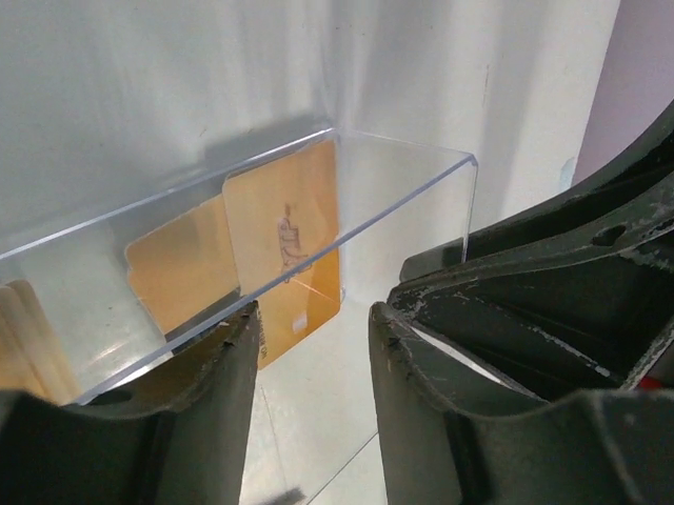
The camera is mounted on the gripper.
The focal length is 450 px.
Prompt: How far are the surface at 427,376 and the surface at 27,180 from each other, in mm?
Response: 104 mm or so.

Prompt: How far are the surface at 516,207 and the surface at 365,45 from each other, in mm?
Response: 259 mm or so.

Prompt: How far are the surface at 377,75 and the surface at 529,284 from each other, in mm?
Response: 108 mm or so.

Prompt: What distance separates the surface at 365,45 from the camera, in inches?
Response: Somewhere near 7.2 in.

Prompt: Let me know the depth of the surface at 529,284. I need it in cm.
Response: Roughly 14.9 cm from the viewpoint.

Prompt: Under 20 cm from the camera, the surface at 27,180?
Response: yes

